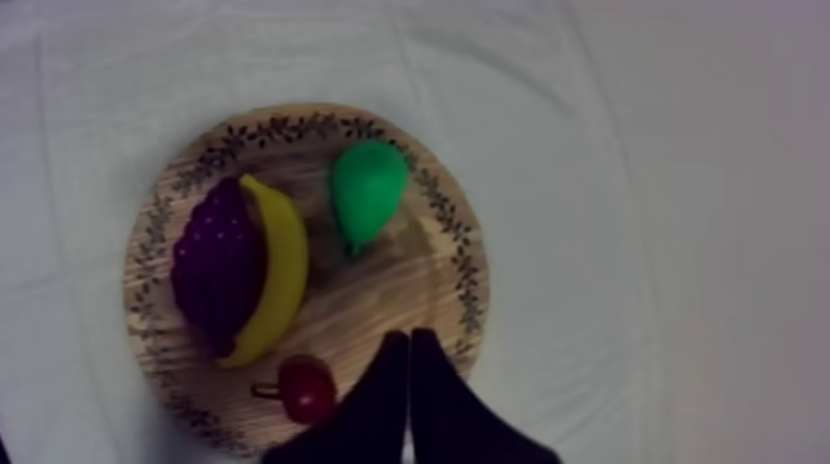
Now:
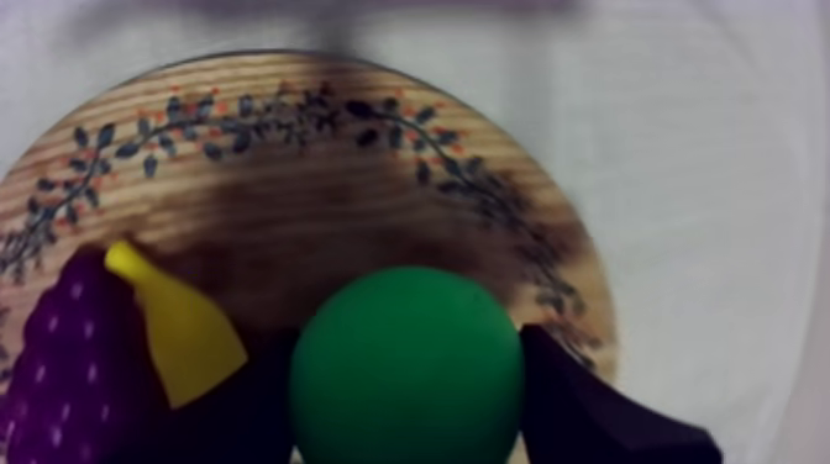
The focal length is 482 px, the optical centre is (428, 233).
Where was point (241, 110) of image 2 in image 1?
[299, 122]
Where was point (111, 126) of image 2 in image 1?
[245, 127]
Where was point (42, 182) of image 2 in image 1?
[208, 148]
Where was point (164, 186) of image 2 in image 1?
[268, 152]
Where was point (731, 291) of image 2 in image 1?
[554, 213]
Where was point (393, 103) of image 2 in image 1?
[357, 120]
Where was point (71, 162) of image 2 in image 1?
[224, 140]
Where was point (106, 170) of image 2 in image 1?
[242, 144]
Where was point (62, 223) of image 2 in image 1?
[216, 167]
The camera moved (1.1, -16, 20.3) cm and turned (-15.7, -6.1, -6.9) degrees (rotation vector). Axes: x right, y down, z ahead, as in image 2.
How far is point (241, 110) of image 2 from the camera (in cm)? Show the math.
Same point in image 1: (299, 122)
Lens distortion: too large to triangulate
Depth ≈ 14.1 cm
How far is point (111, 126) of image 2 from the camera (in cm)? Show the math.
Same point in image 1: (245, 127)
Lens distortion: too large to triangulate
Depth ≈ 12.9 cm
